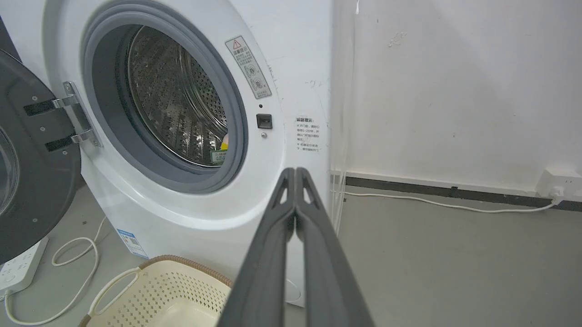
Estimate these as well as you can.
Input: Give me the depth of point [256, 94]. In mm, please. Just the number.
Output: 321
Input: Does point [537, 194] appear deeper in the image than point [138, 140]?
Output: Yes
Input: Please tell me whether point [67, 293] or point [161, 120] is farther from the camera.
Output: point [67, 293]
